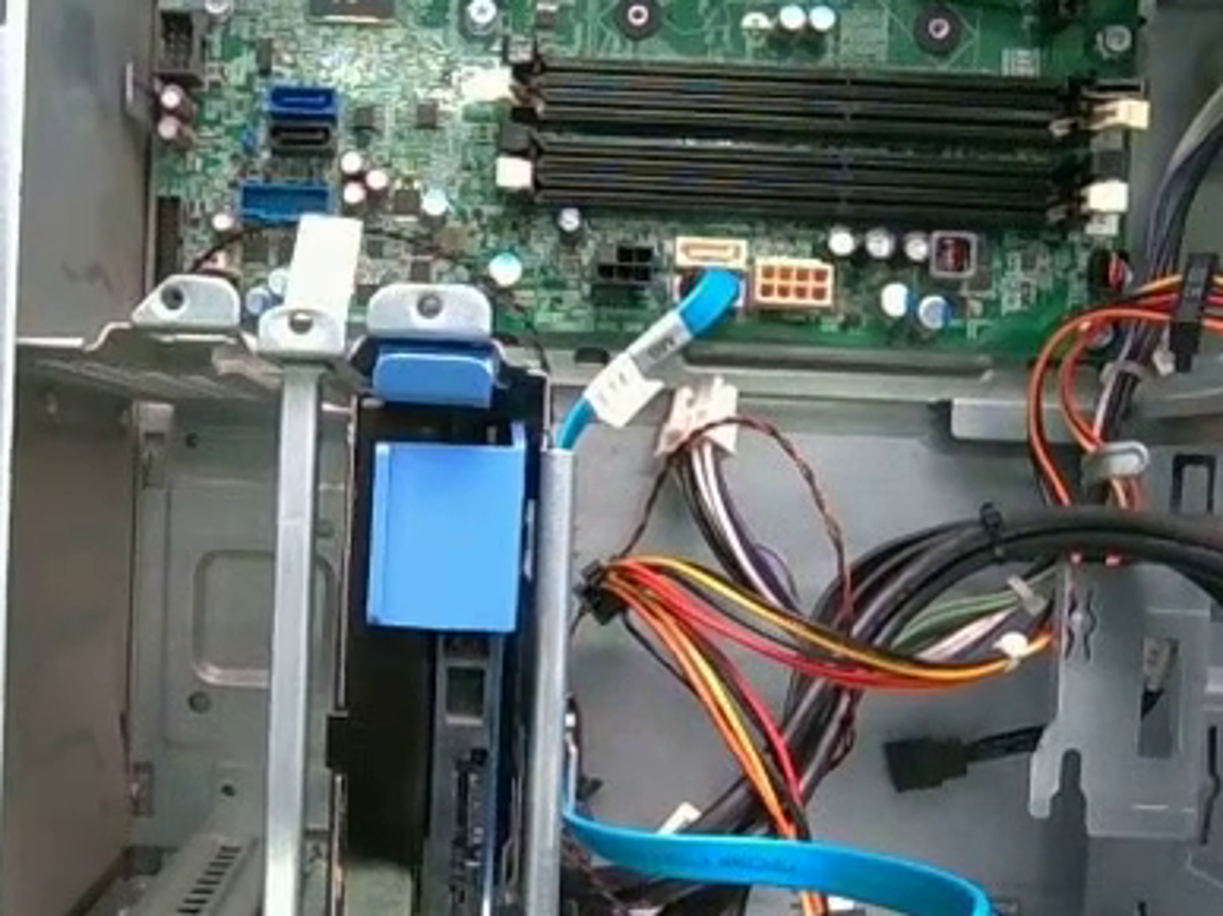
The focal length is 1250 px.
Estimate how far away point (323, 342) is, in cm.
17.5
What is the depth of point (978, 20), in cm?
31.2
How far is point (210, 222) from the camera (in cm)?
31.5
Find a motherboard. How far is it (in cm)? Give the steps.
Position in the image: (570, 11)
Edges: (160, 30), (1136, 52)
Apparent size = √((1136 - 160)² + (52 - 30)²) = 976 px
Actual size ≈ 24.4 cm
Distance from the camera = focal length · actual size / apparent size = 1250 · 24.4 / 976 = 31.2 cm
